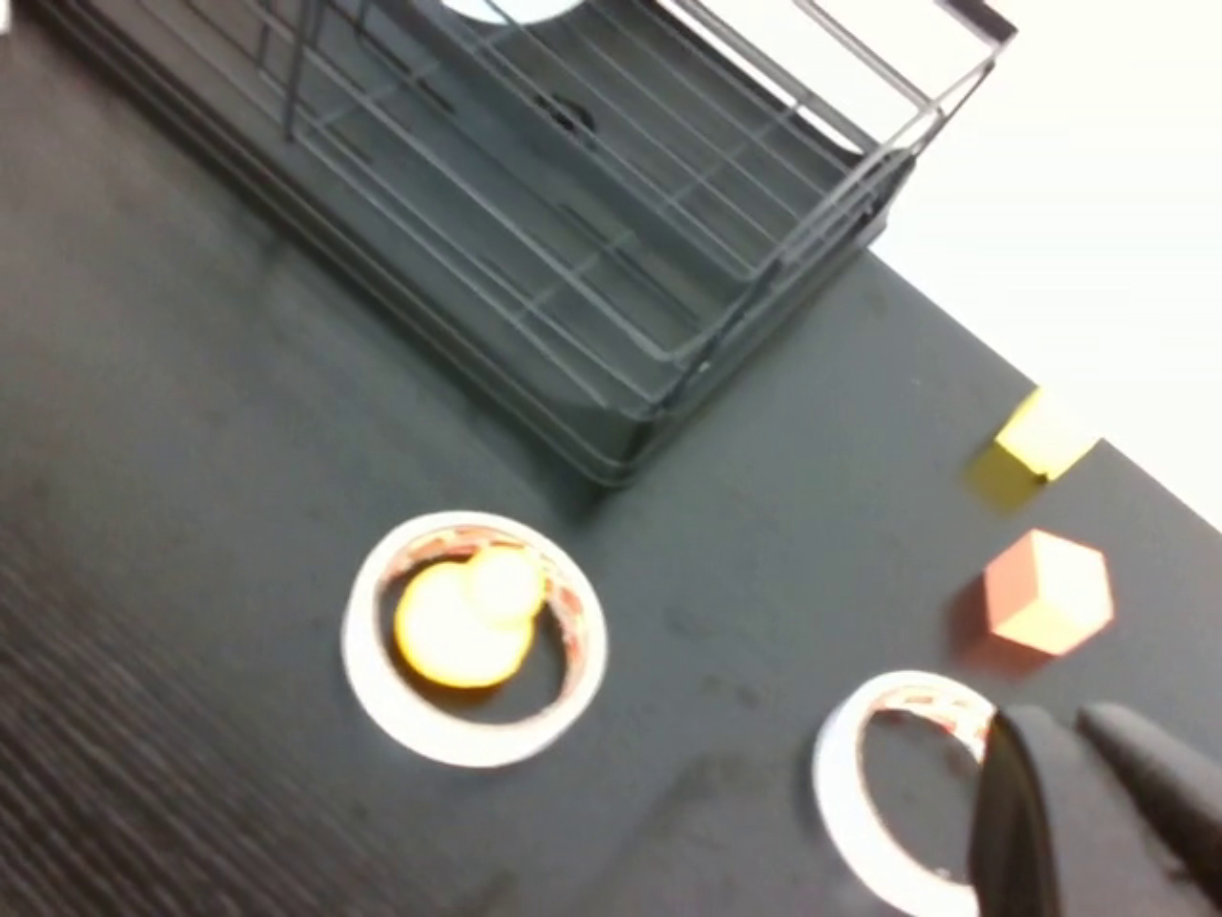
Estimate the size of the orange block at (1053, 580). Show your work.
Actual size ≈ 5.0 cm
Opposite edges: (1030, 647), (1068, 541)
Size in pixels = √((1068 - 1030)² + (647 - 541)²) = 113 px
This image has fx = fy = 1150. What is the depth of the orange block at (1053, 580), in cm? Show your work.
Distance = focal length × actual size / size in pixels = 1150 × 5.0 / 113 = 50.9 cm
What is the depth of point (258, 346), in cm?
46.1
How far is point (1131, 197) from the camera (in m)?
0.593
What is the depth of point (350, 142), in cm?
52.8
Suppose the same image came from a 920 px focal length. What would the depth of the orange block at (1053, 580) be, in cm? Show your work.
Distance = focal length × actual size / size in pixels = 920 × 5.0 / 113 = 40.7 cm
